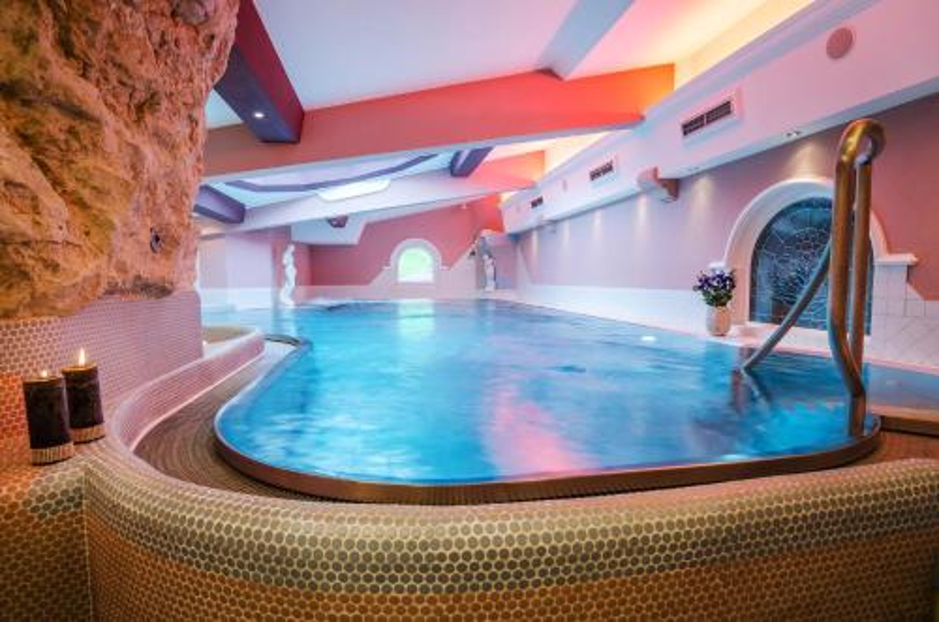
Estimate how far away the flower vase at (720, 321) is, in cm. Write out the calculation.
Edge pixels: (719, 306), (719, 337)
Real size ≈ 34.5 cm
Size in pixels = 337 - 306 = 31 px
Focal length ≈ 500 px
Distance from the camera = focal length · real size / size in pixels = 500 · 34.5 / 31 = 556.5 cm
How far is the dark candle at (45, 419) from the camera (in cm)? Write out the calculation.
Edge pixels: (42, 373), (53, 463)
Real size ≈ 26.7 cm
Size in pixels = √((53 - 42)² + (463 - 373)²) = 91 px
Distance from the camera = focal length · real size / size in pixels = 500 · 26.7 / 91 = 146.7 cm
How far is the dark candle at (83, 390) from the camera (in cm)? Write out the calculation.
Edge pixels: (78, 349), (91, 442)
Real size ≈ 30.7 cm
Size in pixels = √((91 - 78)² + (442 - 349)²) = 94 px
Distance from the camera = focal length · real size / size in pixels = 500 · 30.7 / 94 = 163.3 cm
